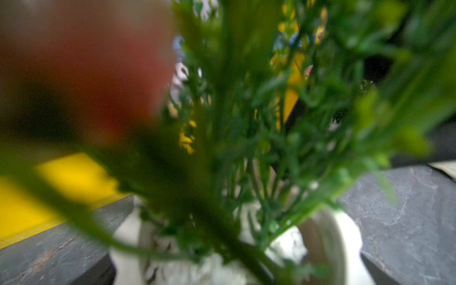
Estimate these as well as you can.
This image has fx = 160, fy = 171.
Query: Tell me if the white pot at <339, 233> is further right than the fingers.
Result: yes
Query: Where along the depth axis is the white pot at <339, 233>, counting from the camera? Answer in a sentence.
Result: The camera is 3 inches from the white pot at <339, 233>.
